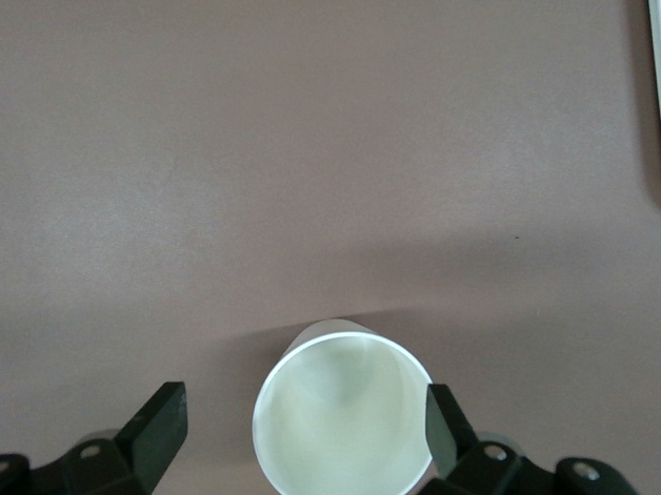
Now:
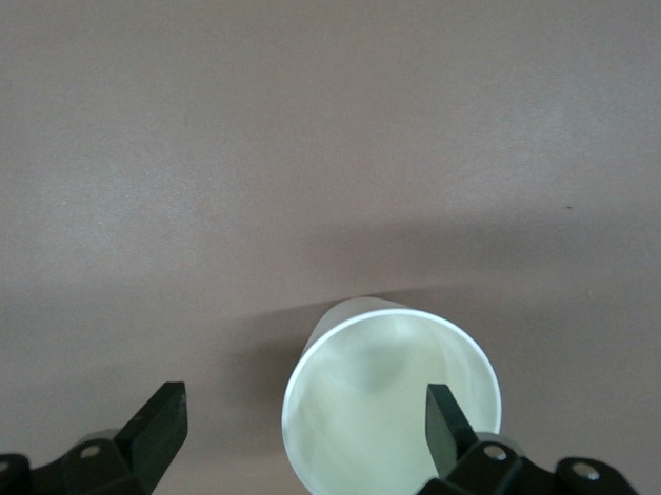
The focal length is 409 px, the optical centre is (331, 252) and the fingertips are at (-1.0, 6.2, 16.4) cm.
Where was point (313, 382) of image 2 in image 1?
[282, 396]
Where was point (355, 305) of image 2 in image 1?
[325, 326]
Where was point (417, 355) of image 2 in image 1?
[380, 372]
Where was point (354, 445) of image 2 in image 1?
[319, 451]
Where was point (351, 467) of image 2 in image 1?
[314, 470]
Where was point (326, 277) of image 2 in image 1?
[301, 302]
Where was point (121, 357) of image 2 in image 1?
[116, 374]
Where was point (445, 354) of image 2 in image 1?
[402, 375]
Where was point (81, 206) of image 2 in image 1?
[81, 239]
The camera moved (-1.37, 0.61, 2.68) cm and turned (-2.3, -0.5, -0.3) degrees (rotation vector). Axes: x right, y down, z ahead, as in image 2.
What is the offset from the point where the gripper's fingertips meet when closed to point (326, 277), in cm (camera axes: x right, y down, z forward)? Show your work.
Same point in image 1: (301, 302)
Lens distortion: small
With the camera's turn undone = (301, 302) rotated by (2.3, 0.5, 0.3) degrees = (304, 285)
Disparity in x = 304 − 326 = -22 px
Pixels from centre = 304 − 331 = -27 px
Depth = (focal length × move right − pixels from centre × move ahead) ÷ disparity = (409 × (-1.37) − (-27) × 2.68) ÷ (-22) = (-560.33 − (-72.36)) ÷ (-22) = -487.97 ÷ (-22) = 22.2 cm
Right of the camera = (x − centre x) × depth ÷ focal length = (326 − 331) × 22.2 ÷ 409 = -0.3 cm
Down from the camera = (y − centre y) × depth ÷ focal length = (277 − 252) × 22.2 ÷ 409 = 1.4 cm
From the fingertips = (right, down, depth) − fingertips = (-0.3, 1.4, 22.2) − (-1.0, 6.2, 16.4) = (0.7, -4.8, 5.8) cm
Is that point where the fingertips would close? no
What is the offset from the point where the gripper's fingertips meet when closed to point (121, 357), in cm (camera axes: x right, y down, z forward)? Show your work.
Same point in image 1: (116, 374)
Lens distortion: small
With the camera's turn undone = (116, 374) rotated by (2.3, 0.5, 0.3) degrees = (122, 355)
Disparity in y = 355 − 357 = -2 px, too small to triangulate
Depth ≈ 21.8 cm
Right of the camera = (x − centre x) × depth ÷ focal length = (121 − 331) × 21.8 ÷ 409 = -11.2 cm
Down from the camera = (y − centre y) × depth ÷ focal length = (357 − 252) × 21.8 ÷ 409 = 5.6 cm
From the fingertips = (right, down, depth) − fingertips = (-11.2, 5.6, 21.8) − (-1.0, 6.2, 16.4) = (-10.2, -0.6, 5.4) cm
Is that point where the fingertips would close? no
